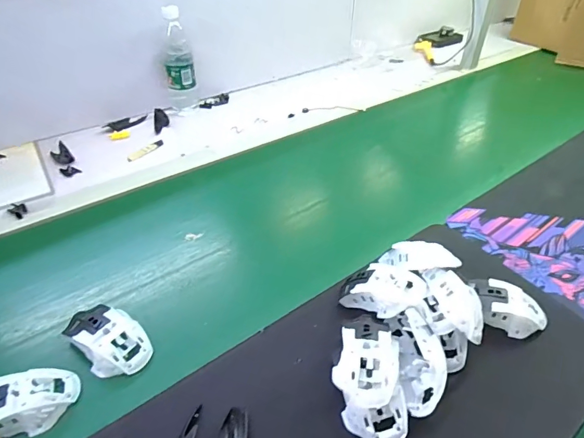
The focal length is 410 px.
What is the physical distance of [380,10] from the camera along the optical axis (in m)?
1.267

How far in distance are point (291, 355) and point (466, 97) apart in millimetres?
1099

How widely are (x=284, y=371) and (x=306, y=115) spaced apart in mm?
660

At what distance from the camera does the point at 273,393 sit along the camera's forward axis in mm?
453

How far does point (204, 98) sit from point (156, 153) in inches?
9.61

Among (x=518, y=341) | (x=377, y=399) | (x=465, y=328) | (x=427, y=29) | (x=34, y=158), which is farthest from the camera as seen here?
(x=427, y=29)

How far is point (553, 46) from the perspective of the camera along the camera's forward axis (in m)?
1.323

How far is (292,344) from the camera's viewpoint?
491 millimetres

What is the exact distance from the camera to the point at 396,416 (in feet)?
1.316

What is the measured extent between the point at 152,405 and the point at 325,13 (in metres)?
1.139

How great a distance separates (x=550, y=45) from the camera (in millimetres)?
1338

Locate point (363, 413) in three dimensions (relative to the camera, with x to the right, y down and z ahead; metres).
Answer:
(0.071, 0.193, 0.403)

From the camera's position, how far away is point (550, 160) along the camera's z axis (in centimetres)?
79.2

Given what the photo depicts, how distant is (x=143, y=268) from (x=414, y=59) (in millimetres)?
1050

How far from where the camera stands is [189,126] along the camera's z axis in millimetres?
932

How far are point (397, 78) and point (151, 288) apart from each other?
3.006 feet

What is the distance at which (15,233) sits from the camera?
644mm

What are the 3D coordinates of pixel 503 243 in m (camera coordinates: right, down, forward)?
(0.328, 0.038, 0.623)

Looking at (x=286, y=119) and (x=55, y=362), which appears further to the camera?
(x=286, y=119)

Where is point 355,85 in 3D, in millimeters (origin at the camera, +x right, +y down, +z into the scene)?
(180, -378, 1153)

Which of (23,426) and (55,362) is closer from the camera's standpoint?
(23,426)

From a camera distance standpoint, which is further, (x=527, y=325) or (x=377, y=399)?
(x=527, y=325)

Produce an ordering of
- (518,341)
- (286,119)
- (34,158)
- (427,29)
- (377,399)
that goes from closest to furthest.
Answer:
(377,399), (518,341), (34,158), (286,119), (427,29)
